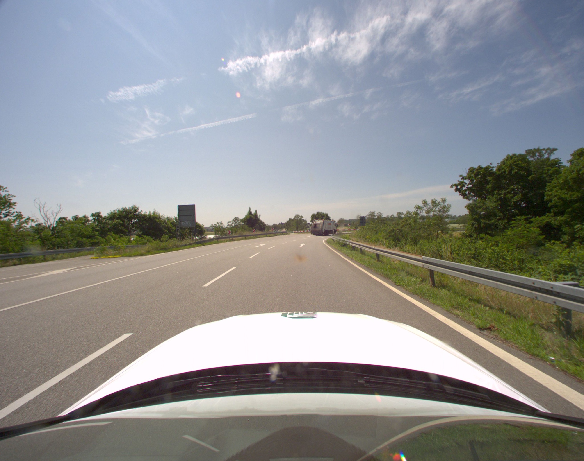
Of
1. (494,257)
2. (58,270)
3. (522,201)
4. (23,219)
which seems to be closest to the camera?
(494,257)

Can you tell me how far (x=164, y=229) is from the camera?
132 ft

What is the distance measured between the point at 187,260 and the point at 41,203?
20797 mm

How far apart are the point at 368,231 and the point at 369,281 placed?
103ft

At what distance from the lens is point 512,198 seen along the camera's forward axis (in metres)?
33.1

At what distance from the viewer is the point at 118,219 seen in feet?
111

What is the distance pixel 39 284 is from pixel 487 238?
16.3 meters

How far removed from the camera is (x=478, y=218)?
3193 centimetres

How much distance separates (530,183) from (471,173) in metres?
7.54

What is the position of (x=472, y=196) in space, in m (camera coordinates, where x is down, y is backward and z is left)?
(-5.57, -37.55, -30.30)

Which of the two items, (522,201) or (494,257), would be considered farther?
(522,201)

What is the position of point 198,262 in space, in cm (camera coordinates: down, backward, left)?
(161, -1066, 476)

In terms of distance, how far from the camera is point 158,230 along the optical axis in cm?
3909

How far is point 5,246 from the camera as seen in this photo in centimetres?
1493

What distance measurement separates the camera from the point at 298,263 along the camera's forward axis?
32.9ft

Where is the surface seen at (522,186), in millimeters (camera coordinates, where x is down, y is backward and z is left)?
(-6212, -32324, -33551)

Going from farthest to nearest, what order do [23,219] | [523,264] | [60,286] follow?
[23,219] → [523,264] → [60,286]

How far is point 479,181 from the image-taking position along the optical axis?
36528mm

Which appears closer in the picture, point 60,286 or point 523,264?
point 60,286

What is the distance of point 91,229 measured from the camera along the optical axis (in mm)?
23589

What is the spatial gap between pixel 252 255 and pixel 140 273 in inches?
235

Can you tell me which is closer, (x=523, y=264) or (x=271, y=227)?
(x=523, y=264)

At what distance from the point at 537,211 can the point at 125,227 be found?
6544 cm
